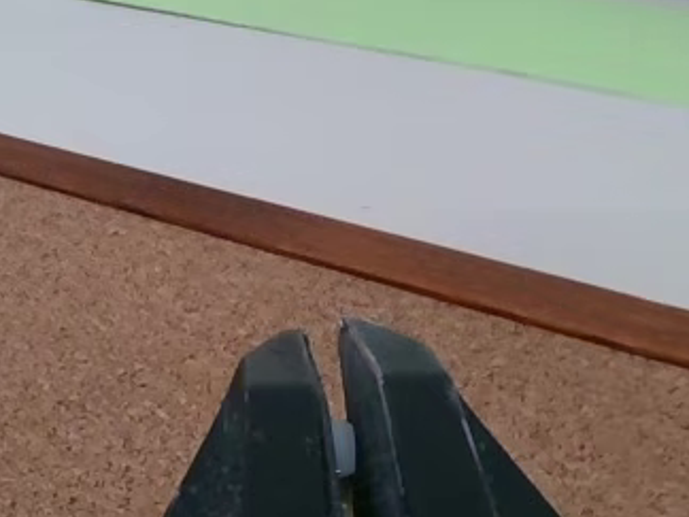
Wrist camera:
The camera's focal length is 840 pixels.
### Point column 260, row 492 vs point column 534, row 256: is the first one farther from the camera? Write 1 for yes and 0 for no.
0

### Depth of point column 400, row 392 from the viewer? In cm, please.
7.9 cm

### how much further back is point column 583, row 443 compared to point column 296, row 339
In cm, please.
7.7 cm

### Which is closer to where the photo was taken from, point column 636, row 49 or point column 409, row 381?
point column 409, row 381

